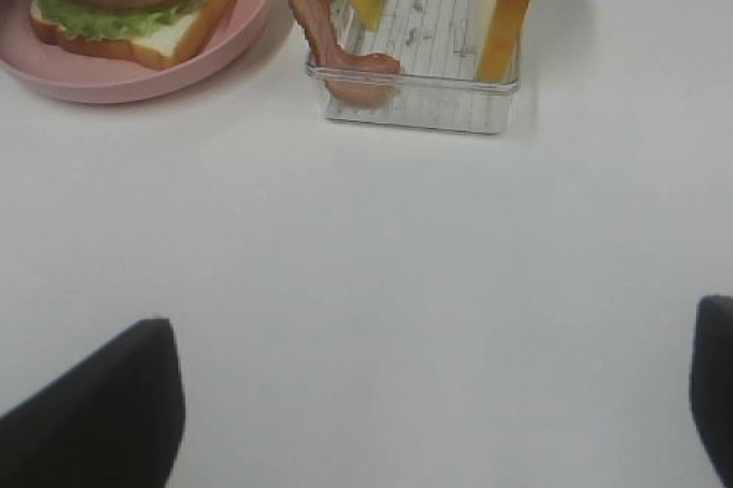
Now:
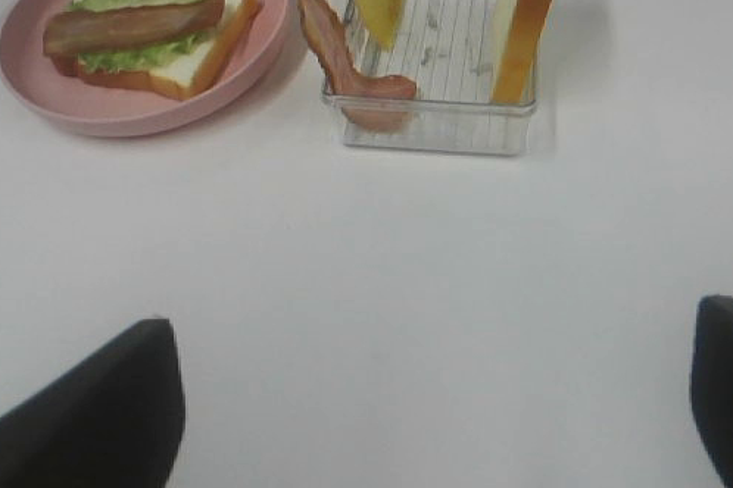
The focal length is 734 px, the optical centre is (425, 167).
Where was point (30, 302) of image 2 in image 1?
[3, 263]
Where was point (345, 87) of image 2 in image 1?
[329, 61]
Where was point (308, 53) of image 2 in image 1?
[293, 27]
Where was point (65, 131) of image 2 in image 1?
[43, 98]
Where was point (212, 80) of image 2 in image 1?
[195, 50]
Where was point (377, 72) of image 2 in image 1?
[361, 51]
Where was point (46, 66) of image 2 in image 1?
[25, 34]
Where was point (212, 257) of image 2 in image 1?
[191, 225]
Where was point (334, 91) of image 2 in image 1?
[318, 64]
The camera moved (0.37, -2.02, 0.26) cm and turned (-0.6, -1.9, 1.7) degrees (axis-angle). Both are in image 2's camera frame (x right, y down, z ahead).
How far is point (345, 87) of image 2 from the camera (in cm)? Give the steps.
Same point in image 1: (329, 61)
Lens distortion: small
Corrected for the turn = (329, 61) rotated by (0.6, 1.9, -1.7) degrees = (350, 56)
Parallax in y = 56 - 87 = -31 px
Pixels from centre = 56 - 167 = -111 px
Depth = (focal length * move down - pixels from centre * move ahead) / parallax = (734 * (-2.02) - (-111) * 0.26) / (-31) = (-1482.68 - (-28.86)) / (-31) = -1453.82 / (-31) = 46.9 cm
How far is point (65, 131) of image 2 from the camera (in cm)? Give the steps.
Same point in image 1: (43, 98)
Lens distortion: small
Corrected for the turn = (43, 98) rotated by (0.6, 1.9, -1.7) degrees = (71, 102)
Parallax in y = 102 - 131 = -29 px
Pixels from centre = 102 - 167 = -65 px
Depth = (focal length * move down - pixels from centre * move ahead) / parallax = (734 * (-2.02) - (-65) * 0.26) / (-29) = (-1482.68 - (-16.9)) / (-29) = -1465.78 / (-29) = 50.5 cm
